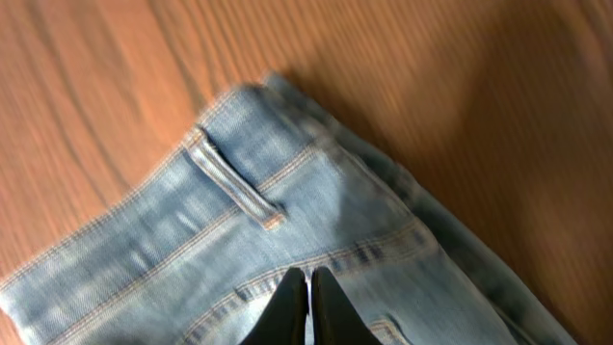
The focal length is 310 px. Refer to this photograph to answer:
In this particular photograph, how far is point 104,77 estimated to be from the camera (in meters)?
0.184

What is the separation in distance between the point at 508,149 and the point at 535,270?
0.211 ft

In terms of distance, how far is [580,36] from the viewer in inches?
6.06

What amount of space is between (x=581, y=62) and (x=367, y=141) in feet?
0.370

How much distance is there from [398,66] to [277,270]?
4.73 inches

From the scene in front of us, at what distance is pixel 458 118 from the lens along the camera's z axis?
0.530 feet

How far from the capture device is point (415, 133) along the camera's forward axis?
164 mm

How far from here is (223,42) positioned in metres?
0.175

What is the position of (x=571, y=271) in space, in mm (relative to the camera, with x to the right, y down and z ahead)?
(136, 51, 158)

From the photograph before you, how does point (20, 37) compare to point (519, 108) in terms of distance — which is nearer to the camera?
point (519, 108)

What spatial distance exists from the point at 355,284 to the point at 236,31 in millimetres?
145

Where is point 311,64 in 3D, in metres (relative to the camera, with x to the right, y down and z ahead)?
(0.003, -0.059, 0.169)

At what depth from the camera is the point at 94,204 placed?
0.188 m

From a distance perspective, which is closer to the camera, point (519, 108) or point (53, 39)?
point (519, 108)

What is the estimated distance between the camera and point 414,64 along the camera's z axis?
0.163 meters

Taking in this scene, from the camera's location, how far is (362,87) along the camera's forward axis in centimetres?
16.7

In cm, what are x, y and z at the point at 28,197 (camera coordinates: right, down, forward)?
(-17.3, 1.5, 19.4)

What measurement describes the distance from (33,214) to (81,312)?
3.18 inches

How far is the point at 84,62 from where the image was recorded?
0.186 meters

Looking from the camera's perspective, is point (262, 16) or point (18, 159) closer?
point (262, 16)

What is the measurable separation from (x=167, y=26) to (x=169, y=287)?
0.142 metres
